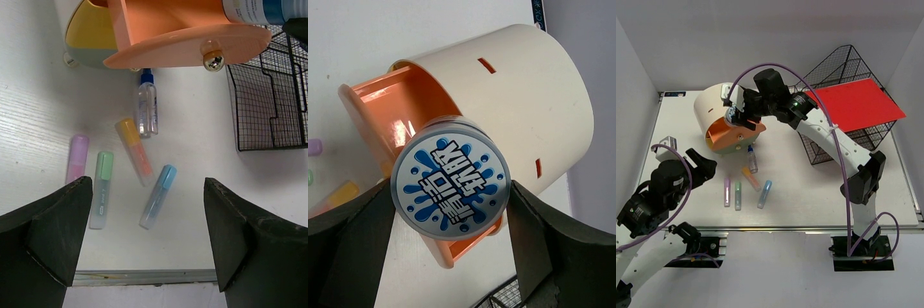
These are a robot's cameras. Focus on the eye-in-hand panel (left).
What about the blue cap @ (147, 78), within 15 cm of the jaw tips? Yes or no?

No.

